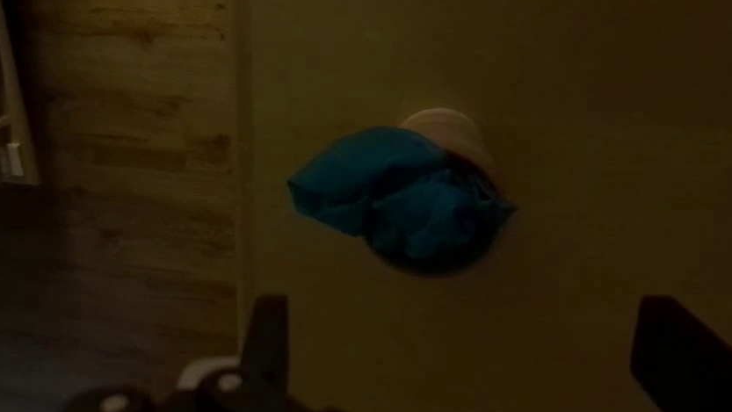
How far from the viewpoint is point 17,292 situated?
1.708 meters

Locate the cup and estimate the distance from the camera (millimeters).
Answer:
(443,126), 498 millimeters

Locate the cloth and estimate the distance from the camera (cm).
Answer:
(403,198), 41.9 cm

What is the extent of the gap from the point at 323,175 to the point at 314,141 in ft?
0.436

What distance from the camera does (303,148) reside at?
1.903 feet

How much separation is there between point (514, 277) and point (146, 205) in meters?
1.137

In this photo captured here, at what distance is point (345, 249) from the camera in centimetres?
62.3

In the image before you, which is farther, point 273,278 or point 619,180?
point 273,278

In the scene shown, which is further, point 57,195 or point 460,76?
point 57,195

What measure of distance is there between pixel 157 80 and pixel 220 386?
1380 millimetres

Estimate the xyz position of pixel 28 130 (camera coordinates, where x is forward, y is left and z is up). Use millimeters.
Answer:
(1374, 727, 163)

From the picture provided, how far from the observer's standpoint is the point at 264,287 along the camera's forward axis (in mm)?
657

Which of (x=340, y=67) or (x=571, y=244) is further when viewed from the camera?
(x=571, y=244)

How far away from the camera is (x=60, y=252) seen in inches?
64.03

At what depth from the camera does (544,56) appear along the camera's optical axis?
0.520 m

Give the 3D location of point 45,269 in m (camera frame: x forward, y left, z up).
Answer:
(1.660, 0.846, -0.167)

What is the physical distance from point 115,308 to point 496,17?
1461 millimetres

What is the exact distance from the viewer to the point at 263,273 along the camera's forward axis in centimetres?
64.9

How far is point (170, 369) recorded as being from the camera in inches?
68.87
